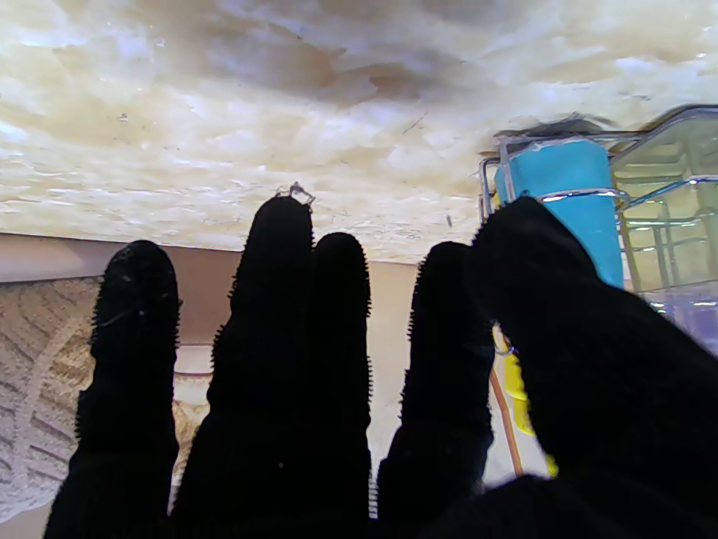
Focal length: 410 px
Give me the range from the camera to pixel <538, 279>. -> Estimated at 7.0 cm.
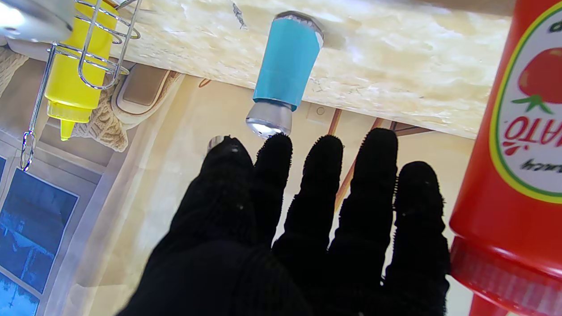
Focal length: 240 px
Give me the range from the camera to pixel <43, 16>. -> Estimated at 6.9 cm.
